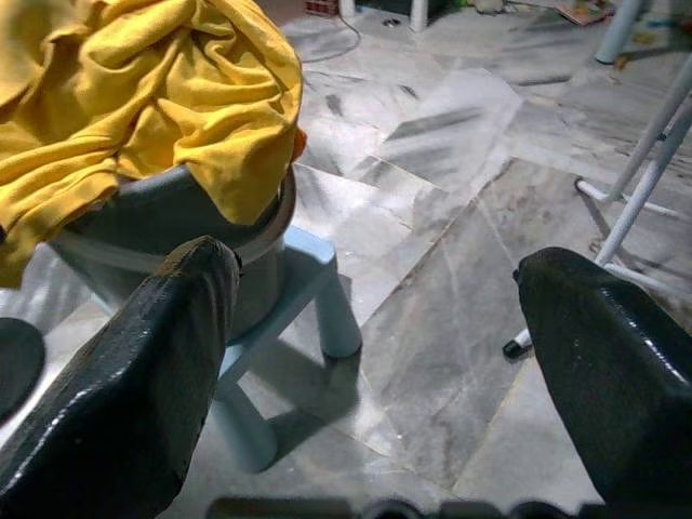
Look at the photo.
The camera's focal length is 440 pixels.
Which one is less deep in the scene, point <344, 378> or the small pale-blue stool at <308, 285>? The small pale-blue stool at <308, 285>.
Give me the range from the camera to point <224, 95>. 38.2 centimeters.
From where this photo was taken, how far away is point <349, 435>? 78.8 centimeters.
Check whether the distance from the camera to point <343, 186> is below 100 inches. Yes.
